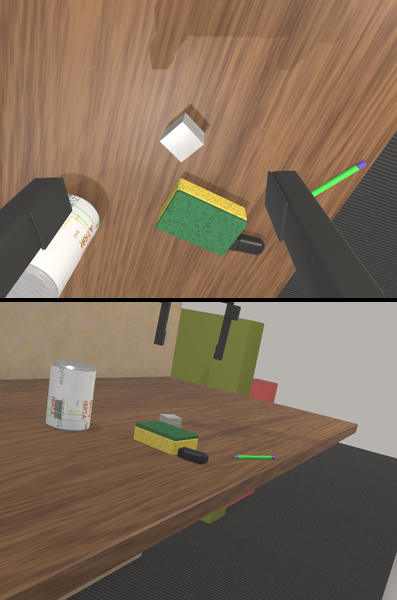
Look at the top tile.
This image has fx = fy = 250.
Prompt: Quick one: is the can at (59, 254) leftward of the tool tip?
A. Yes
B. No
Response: A. Yes

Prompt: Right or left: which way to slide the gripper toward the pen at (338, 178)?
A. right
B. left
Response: A. right

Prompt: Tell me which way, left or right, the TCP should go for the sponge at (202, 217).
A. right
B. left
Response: A. right

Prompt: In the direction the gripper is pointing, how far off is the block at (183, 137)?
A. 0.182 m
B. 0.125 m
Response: B. 0.125 m

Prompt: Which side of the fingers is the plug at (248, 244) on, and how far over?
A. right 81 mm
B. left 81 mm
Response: A. right 81 mm

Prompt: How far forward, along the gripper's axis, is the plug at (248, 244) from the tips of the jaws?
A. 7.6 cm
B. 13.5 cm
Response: B. 13.5 cm

